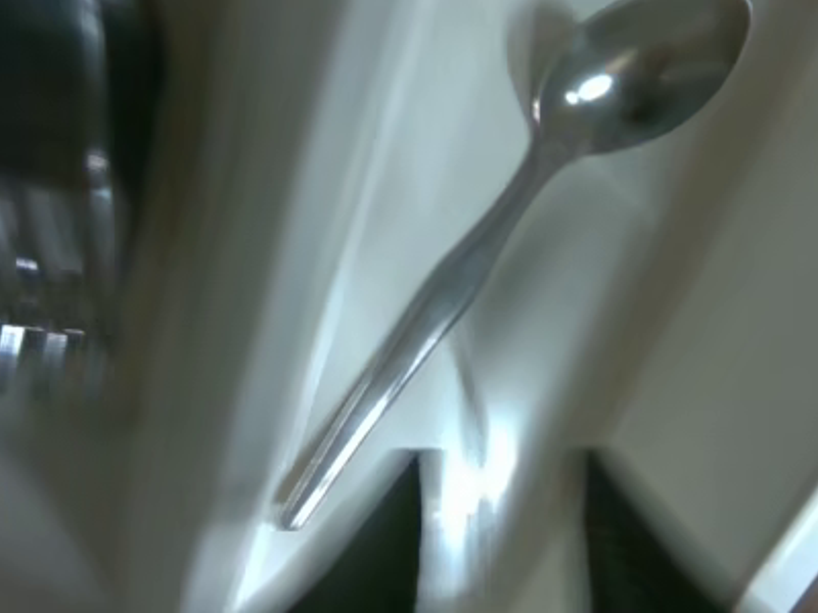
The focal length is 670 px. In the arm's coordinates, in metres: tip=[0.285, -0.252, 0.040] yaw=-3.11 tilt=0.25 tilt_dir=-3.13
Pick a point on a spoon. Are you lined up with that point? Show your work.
Spoon: at (641, 68)
Spot straight below the gripper: (449, 315)
Offset right in the picture ≈ 0.035 m
Offset up in the picture ≈ 0.049 m
Picture right, in the arm's axes = (cos(yaw), sin(yaw)) = (cos(-3.11), sin(-3.11)) = (-1.000, -0.032)
Picture up, in the arm's axes = (-sin(yaw), cos(yaw)) = (0.032, -1.000)
Move = offset right × picture right + offset up × picture up = 0.035 × (-1.000, -0.032) + 0.049 × (0.032, -1.000) = (-0.033, -0.050) m
Goal = tip + move = (0.285, -0.252) + (-0.033, -0.050) = (0.252, -0.302) m
Length of the move = √((-0.033)² + (-0.050)²) = 0.060 m
Lined up (within 0.02 m)? 0.060 ≥ 0.02, so no
